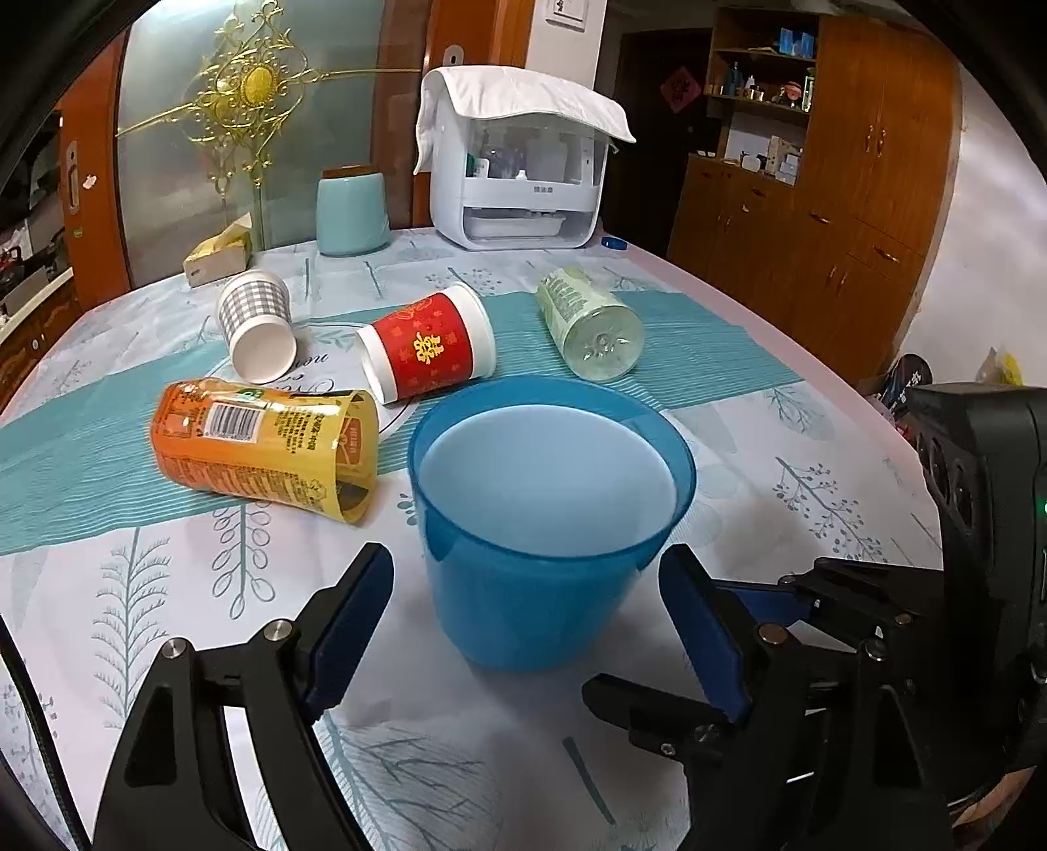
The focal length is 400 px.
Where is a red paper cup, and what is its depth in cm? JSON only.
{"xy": [438, 341], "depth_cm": 23.7}
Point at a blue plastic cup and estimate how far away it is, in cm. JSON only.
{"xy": [550, 489], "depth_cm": 9.9}
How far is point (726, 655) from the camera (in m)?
0.068
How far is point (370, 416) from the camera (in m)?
0.198
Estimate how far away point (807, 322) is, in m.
1.355
